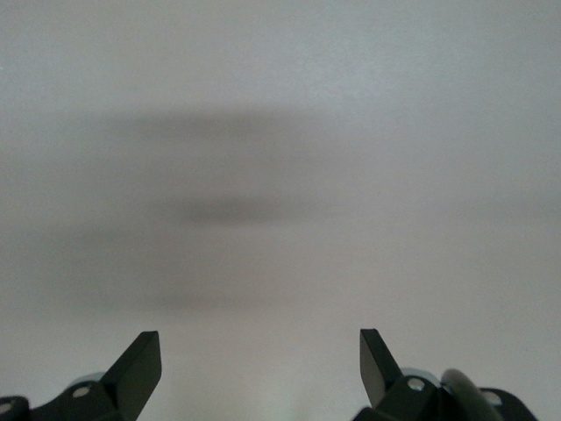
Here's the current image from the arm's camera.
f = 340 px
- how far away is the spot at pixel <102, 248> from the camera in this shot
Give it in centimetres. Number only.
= 45.9
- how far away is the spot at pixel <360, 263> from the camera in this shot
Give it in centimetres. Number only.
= 46.0
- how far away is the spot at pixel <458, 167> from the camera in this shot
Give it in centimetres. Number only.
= 41.7
